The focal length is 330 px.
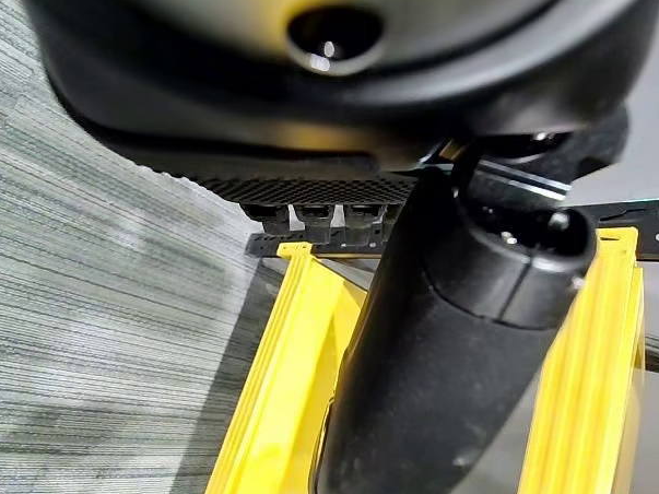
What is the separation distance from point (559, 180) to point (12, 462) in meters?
0.70

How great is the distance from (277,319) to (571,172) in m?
0.48

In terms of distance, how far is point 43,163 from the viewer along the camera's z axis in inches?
19.01

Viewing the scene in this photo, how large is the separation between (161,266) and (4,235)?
0.635ft

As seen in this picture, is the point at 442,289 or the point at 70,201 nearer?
the point at 442,289

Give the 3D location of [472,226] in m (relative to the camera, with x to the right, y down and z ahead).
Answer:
(0.025, -0.004, 0.058)

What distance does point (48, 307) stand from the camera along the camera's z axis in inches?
19.19

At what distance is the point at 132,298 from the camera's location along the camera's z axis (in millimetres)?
550

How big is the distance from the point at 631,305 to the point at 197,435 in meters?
0.68

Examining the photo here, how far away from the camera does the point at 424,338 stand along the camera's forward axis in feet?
0.21

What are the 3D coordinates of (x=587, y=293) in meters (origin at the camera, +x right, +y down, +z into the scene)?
(0.210, 0.038, 0.259)

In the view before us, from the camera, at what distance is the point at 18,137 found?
46.7 centimetres

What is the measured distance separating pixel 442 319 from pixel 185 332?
24.56 inches

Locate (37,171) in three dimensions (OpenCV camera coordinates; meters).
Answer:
(-0.400, -0.104, 0.480)

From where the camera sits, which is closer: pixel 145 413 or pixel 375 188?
pixel 375 188

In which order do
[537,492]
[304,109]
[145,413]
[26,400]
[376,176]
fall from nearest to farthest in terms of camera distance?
[304,109] → [376,176] → [537,492] → [26,400] → [145,413]

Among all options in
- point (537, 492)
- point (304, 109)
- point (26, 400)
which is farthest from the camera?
point (26, 400)

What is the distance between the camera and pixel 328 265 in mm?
538

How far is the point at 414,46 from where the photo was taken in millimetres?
44

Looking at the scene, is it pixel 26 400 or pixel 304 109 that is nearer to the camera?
pixel 304 109

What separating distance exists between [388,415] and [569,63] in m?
0.07

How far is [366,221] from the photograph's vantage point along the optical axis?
0.514 feet

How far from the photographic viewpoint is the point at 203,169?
2.67 inches
